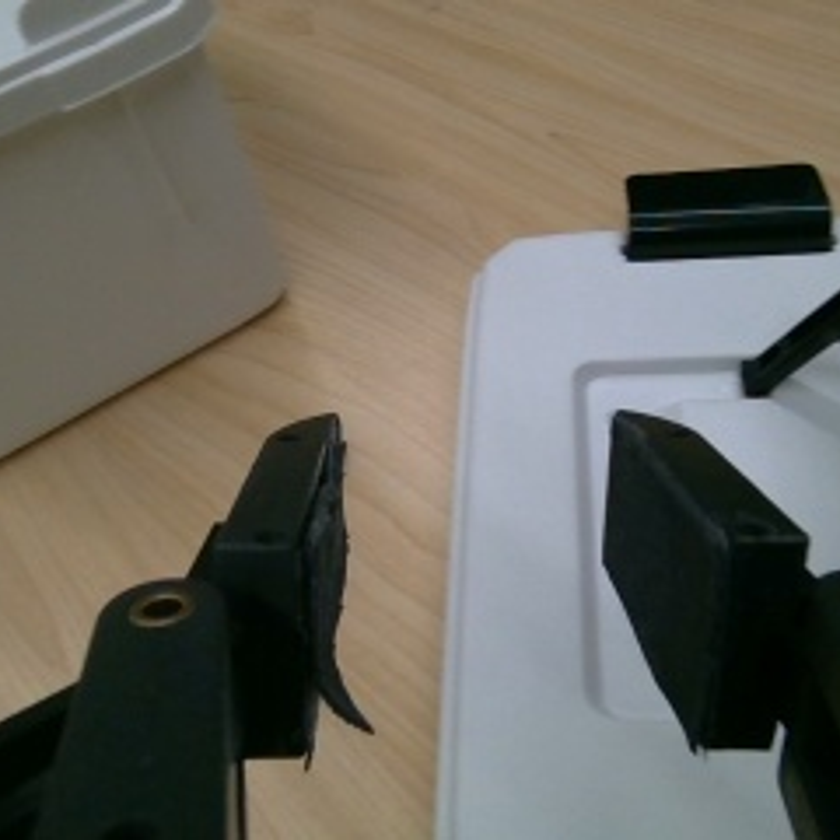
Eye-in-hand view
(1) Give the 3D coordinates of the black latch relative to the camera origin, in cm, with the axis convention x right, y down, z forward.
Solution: 10.6, -7.0, 25.6
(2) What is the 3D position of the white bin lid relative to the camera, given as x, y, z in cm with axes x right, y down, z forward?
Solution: 10.2, 0.5, 22.6
